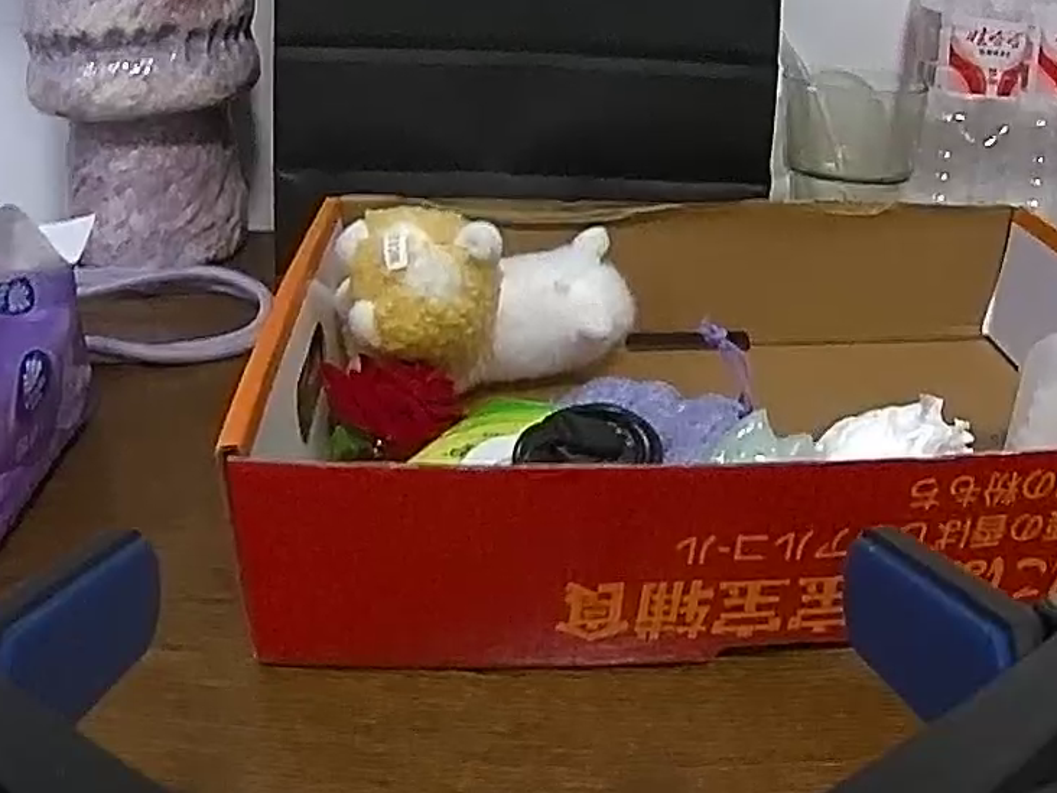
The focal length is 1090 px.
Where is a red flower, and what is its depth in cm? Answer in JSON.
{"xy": [389, 400], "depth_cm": 37.4}
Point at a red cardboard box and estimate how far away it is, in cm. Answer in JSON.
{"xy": [742, 559], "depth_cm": 27.5}
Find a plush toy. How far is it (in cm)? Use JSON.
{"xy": [475, 299], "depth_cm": 37.6}
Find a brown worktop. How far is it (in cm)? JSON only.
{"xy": [165, 689], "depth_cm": 27.9}
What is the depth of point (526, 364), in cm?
43.1
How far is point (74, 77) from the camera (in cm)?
52.3
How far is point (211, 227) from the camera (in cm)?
58.5
